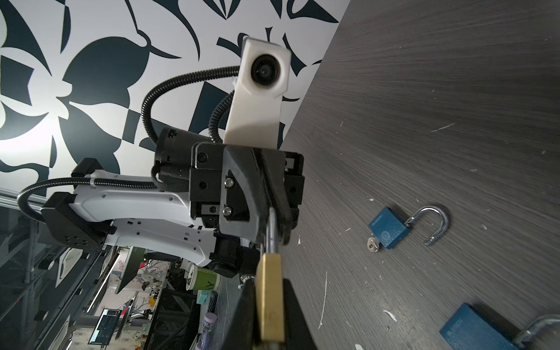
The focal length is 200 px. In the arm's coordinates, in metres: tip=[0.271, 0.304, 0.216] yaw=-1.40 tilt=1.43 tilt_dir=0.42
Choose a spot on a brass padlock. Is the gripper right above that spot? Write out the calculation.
Brass padlock: pixel (270, 297)
Where the gripper would land: (465, 332)
Error right in the picture ≈ 0.023 m (as if seen from straight overhead; perspective puts the point's pixel left of the landing spot)
Error up in the picture ≈ -0.011 m (as if seen from straight overhead; perspective puts the point's pixel above the landing spot)
Picture right, in the arm's axes = (cos(yaw), sin(yaw)) = (cos(-1.40), sin(-1.40)) = (0.170, -0.985)
Picture up, in the arm's axes = (-sin(yaw), cos(yaw)) = (0.985, 0.170)
Move = error right × picture right + error up × picture up = 0.023 × (0.170, -0.985) + (-0.011) × (0.985, 0.170) = (-0.007, -0.025) m
Target = tip + move = (0.271, 0.304) + (-0.007, -0.025) = (0.264, 0.279) m
Distance to move = √((-0.007)² + (-0.025)²) = 0.026 m
Lined up (within 0.02 m)? 0.026 ≥ 0.02, so no
